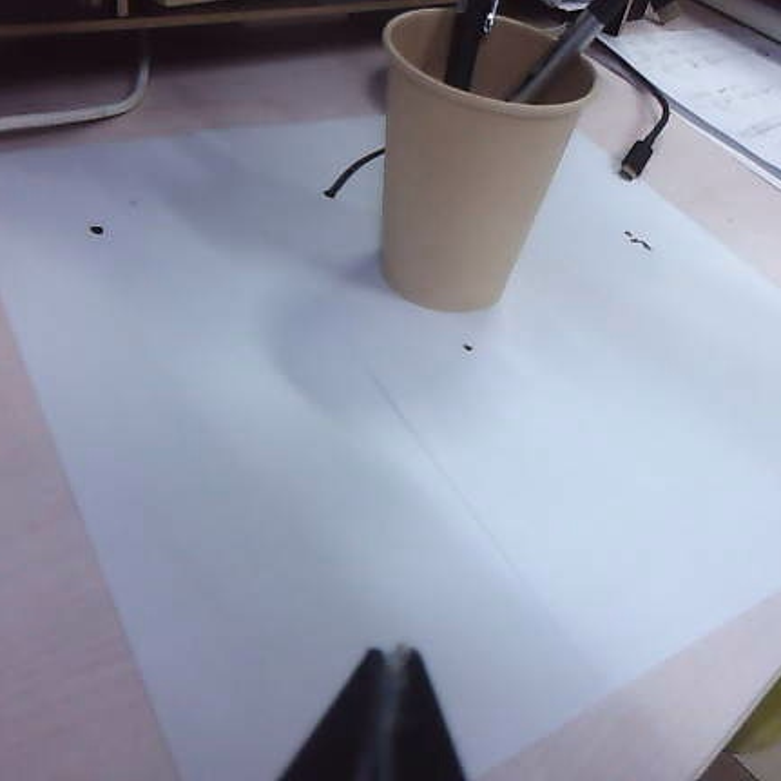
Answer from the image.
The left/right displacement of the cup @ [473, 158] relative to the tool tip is 0.6 centimetres to the right.
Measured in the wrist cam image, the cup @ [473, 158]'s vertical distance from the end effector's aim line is 0.3 centimetres up.
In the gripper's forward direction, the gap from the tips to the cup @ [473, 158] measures 20.0 centimetres.
